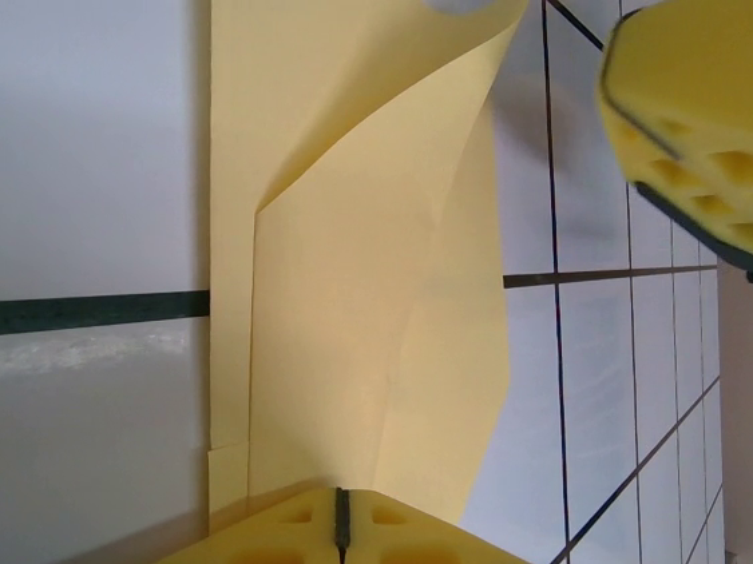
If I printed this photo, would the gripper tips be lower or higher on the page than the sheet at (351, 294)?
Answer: lower
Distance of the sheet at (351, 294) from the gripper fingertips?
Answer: 4.2 cm
